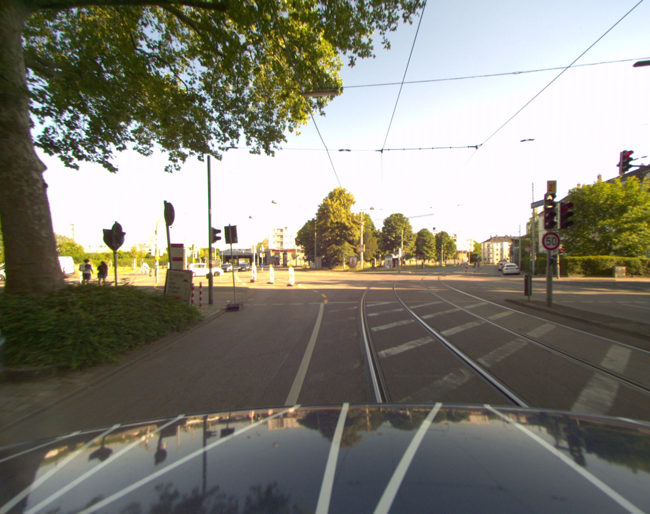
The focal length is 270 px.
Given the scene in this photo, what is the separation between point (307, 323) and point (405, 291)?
8104mm

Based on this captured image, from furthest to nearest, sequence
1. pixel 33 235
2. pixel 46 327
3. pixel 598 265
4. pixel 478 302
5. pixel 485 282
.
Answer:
pixel 598 265
pixel 485 282
pixel 478 302
pixel 33 235
pixel 46 327

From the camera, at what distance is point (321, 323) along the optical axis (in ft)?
24.2

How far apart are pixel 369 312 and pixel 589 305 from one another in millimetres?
8264

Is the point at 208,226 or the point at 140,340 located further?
the point at 208,226

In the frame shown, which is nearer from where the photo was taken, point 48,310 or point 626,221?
point 48,310

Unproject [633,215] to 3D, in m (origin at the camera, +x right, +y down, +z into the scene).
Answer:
(30.29, -4.11, 24.59)

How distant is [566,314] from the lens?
711 cm

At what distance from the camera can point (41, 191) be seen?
6193mm

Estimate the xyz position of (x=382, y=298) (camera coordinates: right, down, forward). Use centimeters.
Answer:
(255, 181, 1173)

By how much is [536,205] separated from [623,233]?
85.9 ft

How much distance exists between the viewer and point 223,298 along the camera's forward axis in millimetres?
13318

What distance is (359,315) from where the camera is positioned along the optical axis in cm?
810

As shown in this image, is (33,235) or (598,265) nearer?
(33,235)

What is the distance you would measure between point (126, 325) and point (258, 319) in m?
3.50

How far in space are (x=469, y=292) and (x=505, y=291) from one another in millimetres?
2158

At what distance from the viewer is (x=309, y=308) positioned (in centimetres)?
1022

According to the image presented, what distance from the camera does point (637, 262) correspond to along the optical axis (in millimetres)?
23317

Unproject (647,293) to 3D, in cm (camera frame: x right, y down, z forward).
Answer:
(1641, 181, 1259)

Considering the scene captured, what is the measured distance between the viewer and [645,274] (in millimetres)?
23154

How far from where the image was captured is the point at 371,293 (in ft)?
44.8

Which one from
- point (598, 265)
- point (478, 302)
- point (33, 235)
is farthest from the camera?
point (598, 265)

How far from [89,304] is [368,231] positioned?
51.0m
